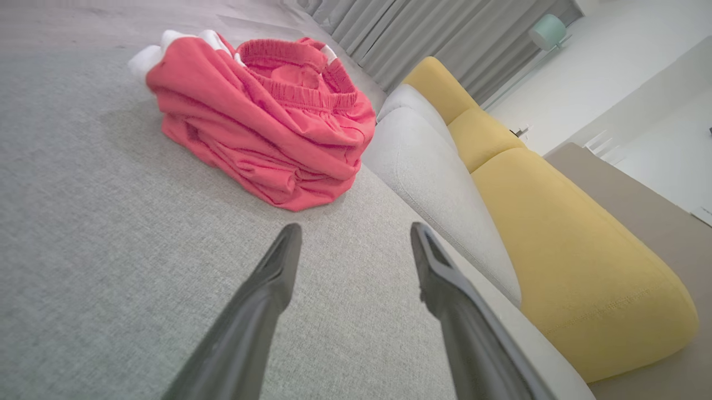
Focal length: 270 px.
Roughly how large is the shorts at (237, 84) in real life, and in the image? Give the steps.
Real size ≈ 19.3 cm
Endpoints: (162, 34), (360, 166)
Size in the image = √((360 - 162)² + (166 - 34)²) = 238 px
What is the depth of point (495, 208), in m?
1.261
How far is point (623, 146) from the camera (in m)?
1.604
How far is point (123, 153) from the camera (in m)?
0.176
